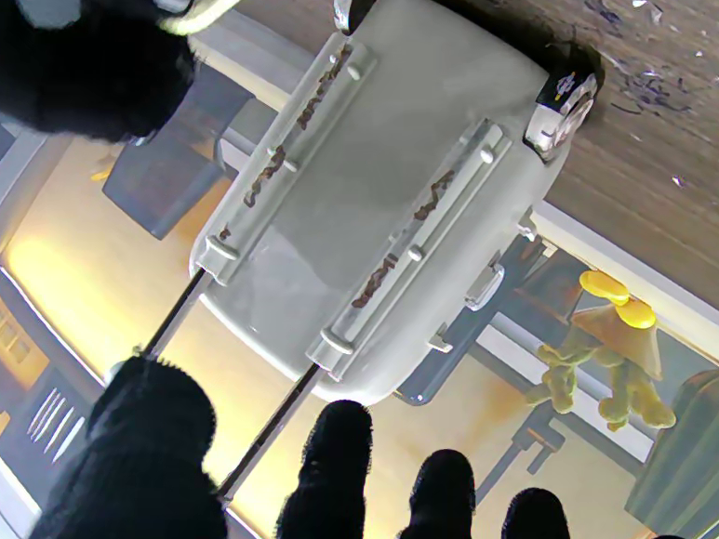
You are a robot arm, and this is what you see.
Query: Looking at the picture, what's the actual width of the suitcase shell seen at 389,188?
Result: About 206mm.
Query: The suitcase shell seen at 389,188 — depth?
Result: About 352mm.
